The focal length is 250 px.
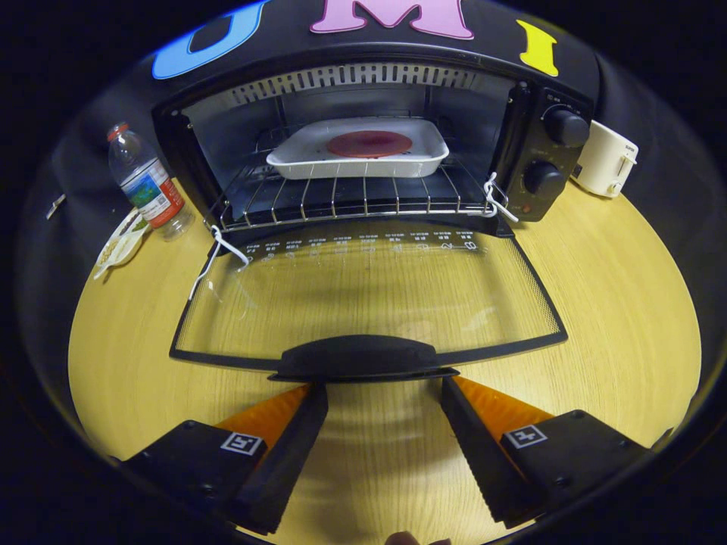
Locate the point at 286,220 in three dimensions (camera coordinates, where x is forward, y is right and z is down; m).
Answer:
(0.204, -0.067, -0.052)

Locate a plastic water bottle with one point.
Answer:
(144, 182)

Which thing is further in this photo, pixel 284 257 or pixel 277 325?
pixel 284 257

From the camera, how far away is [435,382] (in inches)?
5.82

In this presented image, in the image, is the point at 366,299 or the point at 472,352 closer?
the point at 472,352

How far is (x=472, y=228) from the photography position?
0.221 metres

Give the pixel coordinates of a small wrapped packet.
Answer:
(120,244)

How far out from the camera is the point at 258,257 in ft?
0.740

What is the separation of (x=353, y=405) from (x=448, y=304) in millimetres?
110

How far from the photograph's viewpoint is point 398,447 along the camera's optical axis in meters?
0.122

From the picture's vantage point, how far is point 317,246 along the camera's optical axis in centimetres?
22.6

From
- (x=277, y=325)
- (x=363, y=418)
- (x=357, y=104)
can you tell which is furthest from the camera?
(x=357, y=104)

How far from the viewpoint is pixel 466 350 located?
0.156 m

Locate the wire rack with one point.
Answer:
(345, 197)

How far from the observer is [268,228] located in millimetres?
224

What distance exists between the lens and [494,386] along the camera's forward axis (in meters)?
0.140

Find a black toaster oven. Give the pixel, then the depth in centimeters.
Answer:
(542,163), 14.5 centimeters

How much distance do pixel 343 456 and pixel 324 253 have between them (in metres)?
0.189

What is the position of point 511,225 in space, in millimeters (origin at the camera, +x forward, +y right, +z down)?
(229, 157, -60)

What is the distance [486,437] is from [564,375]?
131 millimetres

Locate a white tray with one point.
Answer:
(303, 160)

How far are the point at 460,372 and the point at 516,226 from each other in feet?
0.612

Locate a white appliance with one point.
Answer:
(606, 158)
